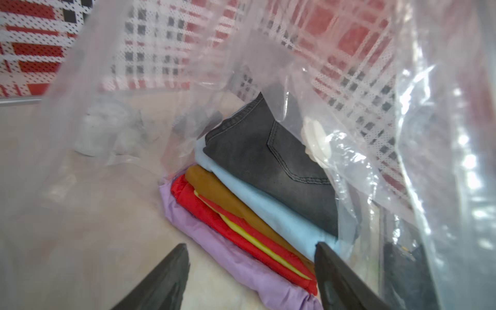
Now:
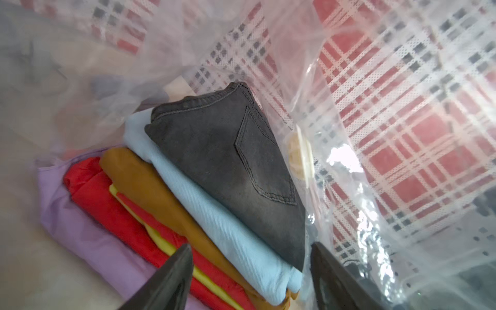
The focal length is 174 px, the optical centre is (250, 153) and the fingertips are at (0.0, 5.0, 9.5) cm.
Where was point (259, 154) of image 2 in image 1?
[294, 145]
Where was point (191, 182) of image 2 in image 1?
[239, 180]
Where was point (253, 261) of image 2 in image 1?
[296, 233]
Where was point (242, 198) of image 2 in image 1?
[276, 186]
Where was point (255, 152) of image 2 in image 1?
[289, 144]
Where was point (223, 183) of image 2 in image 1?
[260, 176]
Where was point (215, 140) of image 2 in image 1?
[249, 145]
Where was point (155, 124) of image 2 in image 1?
[208, 146]
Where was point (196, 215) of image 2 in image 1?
[247, 202]
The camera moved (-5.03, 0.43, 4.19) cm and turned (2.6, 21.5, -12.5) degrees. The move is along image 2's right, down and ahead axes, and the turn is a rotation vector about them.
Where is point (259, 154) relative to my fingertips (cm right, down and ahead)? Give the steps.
In image 1: (294, 145)
Lens distortion: small
Corrected for the turn = (294, 145) rotated by (-2.6, -21.5, 12.5) degrees = (228, 155)
Parallax in x = 228 - 259 = -31 px
Pixels from centre = 228 - 250 = -22 px
Depth = (focal length * move right - pixels from centre * move ahead) / parallax = (174 * (-5.03) - (-22) * 4.19) / (-31) = (-875.22 - (-92.18)) / (-31) = -783.04 / (-31) = 25.3 cm
Right of the camera = (x - centre x) * depth / focal length = (259 - 250) * 25.3 / 174 = 1.3 cm
Down from the camera = (y - centre y) * depth / focal length = (154 - 153) * 25.3 / 174 = 0.1 cm
Offset = (right, down, depth) - fingertips = (1.3, 0.1, 25.3) - (0.0, 5.0, 9.5) = (1.3, -4.9, 15.8) cm
Between the fingers? no
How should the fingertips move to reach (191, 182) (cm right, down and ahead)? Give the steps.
In image 1: (239, 180)
Lens distortion: small
Corrected for the turn = (239, 180) rotated by (-2.6, -21.5, 12.5) degrees = (161, 180)
Parallax in x = 161 - 191 = -30 px
Pixels from centre = 161 - 250 = -89 px
Depth = (focal length * move right - pixels from centre * move ahead) / parallax = (174 * (-5.03) - (-89) * 4.19) / (-30) = (-875.22 - (-372.91)) / (-30) = -502.31 / (-30) = 16.7 cm
Right of the camera ≈ -5.7 cm
Down from the camera ≈ 2.6 cm
Offset = (right, down, depth) - fingertips = (-5.7, 2.6, 16.7) - (0.0, 5.0, 9.5) = (-5.7, -2.4, 7.2) cm
Between the fingers? no
